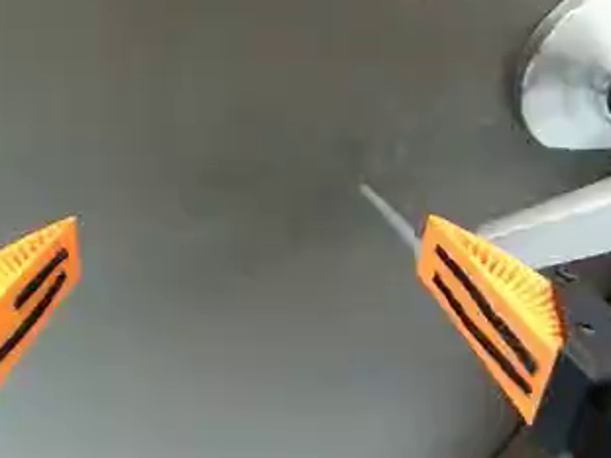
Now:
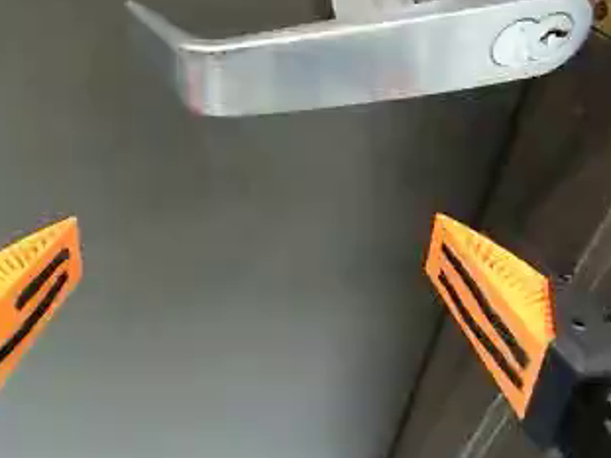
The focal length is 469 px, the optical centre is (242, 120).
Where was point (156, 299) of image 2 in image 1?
[289, 282]
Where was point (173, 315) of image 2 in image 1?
[299, 299]
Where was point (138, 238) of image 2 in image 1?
[292, 227]
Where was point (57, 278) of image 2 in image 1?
on the gripper
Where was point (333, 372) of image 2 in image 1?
[417, 383]
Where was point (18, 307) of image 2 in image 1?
on the gripper
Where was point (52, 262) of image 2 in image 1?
on the gripper
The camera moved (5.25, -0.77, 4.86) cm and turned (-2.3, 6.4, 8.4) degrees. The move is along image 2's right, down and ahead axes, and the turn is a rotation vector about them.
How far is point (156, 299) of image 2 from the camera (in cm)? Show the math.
Same point in image 1: (289, 282)
Lens distortion: small
Without the rotation = (289, 282) rotated by (2.3, -6.4, -8.4) degrees = (258, 256)
Parallax in x = 258 - 156 = 102 px
Pixels from centre = 258 - 242 = 16 px
Depth = (focal length × move right - pixels from centre × move ahead) / parallax = (469 × 5.25 - 16 × 4.86) / 102 = (2462.25 - 77.76) / 102 = 2384.49 / 102 = 23.4 cm
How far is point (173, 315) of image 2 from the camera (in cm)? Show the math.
Same point in image 1: (299, 299)
Lens distortion: small
Without the rotation = (299, 299) rotated by (2.3, -6.4, -8.4) degrees = (270, 270)
Parallax in x = 270 - 173 = 97 px
Pixels from centre = 270 - 242 = 28 px
Depth = (focal length × move right - pixels from centre × move ahead) / parallax = (469 × 5.25 - 28 × 4.86) / 97 = (2462.25 - 136.08) / 97 = 2326.17 / 97 = 24.0 cm
